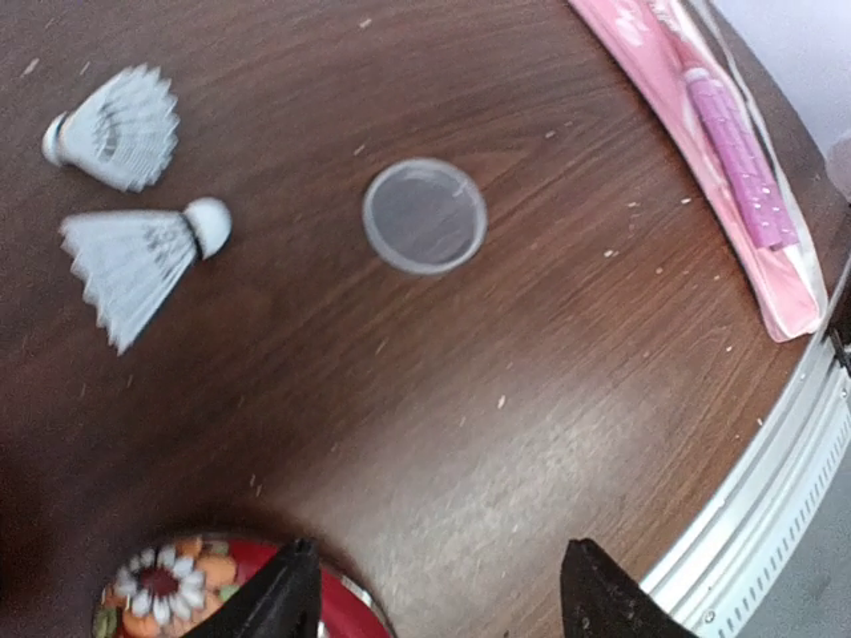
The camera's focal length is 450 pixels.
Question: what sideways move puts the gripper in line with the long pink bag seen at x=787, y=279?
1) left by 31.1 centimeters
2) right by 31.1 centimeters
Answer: 2

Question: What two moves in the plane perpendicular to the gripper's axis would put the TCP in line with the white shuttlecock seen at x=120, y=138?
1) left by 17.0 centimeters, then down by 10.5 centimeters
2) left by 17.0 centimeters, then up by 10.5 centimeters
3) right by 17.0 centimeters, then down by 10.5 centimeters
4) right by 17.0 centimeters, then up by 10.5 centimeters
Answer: 2

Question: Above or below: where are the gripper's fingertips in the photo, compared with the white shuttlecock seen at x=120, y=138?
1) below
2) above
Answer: 1

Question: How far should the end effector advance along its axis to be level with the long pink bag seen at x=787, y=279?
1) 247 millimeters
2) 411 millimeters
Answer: 1

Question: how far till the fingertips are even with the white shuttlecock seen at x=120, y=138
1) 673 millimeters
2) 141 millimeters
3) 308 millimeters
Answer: 2

